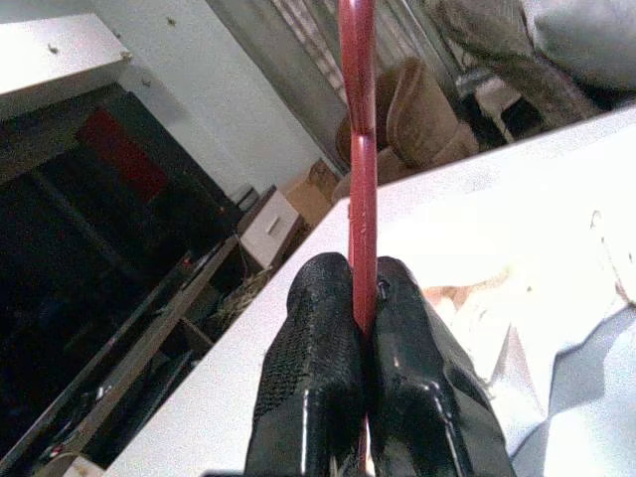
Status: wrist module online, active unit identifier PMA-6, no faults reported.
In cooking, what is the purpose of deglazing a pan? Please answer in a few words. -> To loosen browned bits with liquid
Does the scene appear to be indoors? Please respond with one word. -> Yes
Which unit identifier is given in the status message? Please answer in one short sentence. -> The active unit identifier is PMA-6.
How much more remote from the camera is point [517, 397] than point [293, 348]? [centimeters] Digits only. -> 13.3
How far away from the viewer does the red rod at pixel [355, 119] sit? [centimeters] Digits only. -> 6.6
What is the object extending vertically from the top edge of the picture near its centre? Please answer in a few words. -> A shiny red rod
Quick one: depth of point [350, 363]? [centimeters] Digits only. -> 6.2
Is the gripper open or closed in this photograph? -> The gripper is closed around a slender object.
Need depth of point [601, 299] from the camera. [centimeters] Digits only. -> 20.5
